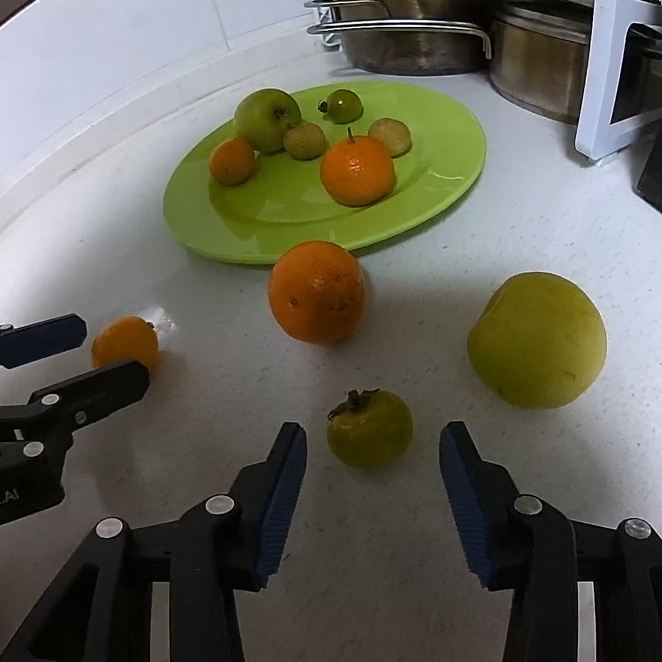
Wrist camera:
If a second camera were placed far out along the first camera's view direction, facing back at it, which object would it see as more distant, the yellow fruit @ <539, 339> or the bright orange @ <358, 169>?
the yellow fruit
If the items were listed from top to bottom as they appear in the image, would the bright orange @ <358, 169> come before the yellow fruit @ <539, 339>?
yes
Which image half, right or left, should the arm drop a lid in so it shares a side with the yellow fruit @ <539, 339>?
right
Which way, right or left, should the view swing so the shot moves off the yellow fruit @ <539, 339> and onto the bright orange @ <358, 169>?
left
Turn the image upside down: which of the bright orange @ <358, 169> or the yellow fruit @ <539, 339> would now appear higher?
the yellow fruit
